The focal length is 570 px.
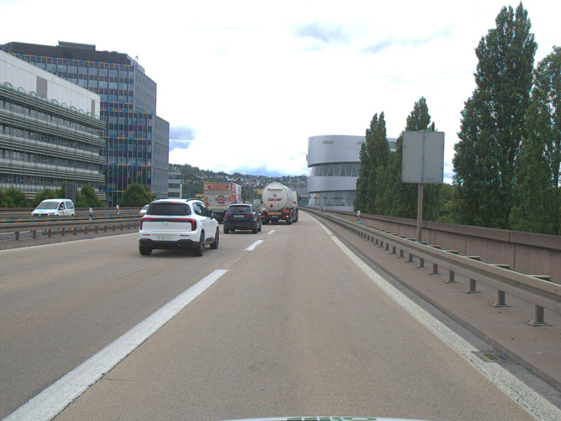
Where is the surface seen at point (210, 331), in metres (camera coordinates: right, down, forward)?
(-0.85, 1.40, 6.95)

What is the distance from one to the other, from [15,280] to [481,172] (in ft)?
126

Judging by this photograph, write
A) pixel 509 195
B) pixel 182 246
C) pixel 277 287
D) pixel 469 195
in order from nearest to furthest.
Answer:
pixel 277 287 → pixel 182 246 → pixel 509 195 → pixel 469 195

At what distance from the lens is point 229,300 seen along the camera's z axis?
9.16 metres

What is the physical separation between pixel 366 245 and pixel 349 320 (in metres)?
13.9

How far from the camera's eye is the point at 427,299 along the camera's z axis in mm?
9646

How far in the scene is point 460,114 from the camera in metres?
45.9

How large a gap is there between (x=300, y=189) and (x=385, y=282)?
116 feet

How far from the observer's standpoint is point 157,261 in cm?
1537

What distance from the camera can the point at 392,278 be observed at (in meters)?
12.4

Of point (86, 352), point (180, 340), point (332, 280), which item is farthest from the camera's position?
point (332, 280)

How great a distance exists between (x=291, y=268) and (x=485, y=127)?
35296 millimetres

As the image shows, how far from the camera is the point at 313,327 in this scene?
723cm

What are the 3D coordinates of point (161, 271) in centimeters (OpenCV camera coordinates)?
(-276, 134, 1331)

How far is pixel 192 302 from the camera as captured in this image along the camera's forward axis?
9007mm

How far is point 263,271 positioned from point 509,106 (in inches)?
1358

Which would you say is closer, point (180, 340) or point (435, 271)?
point (180, 340)

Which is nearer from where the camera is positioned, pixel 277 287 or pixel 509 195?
pixel 277 287

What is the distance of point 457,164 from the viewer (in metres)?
45.0

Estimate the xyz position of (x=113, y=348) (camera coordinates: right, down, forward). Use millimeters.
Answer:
(-1761, 1387, 6056)

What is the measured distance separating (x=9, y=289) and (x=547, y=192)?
31289 mm

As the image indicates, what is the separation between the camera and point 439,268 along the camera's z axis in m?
12.6

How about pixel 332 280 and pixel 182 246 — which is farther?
pixel 182 246
